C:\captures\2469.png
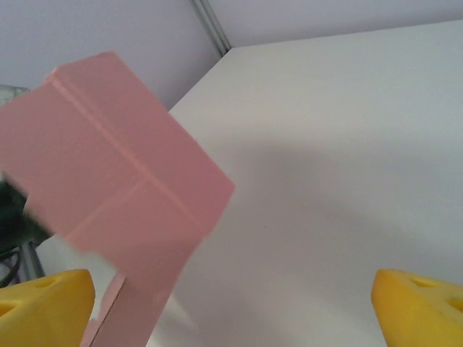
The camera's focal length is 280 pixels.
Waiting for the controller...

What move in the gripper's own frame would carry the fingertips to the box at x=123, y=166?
The gripper-frame move from the fingertips to the box at x=123, y=166 is 0.051 meters left, 0.019 meters up and 0.048 meters forward.

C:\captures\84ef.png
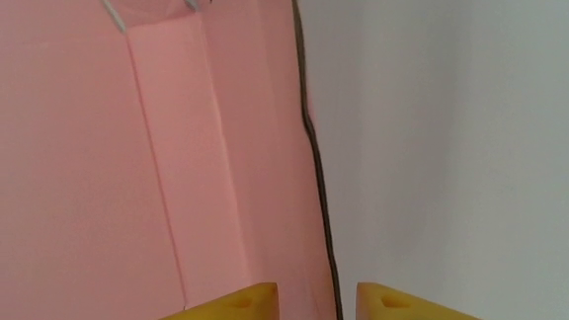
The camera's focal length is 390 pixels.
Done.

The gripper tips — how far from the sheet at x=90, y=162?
Straight-line range from the fingertips to the sheet at x=90, y=162: 0.139 meters.

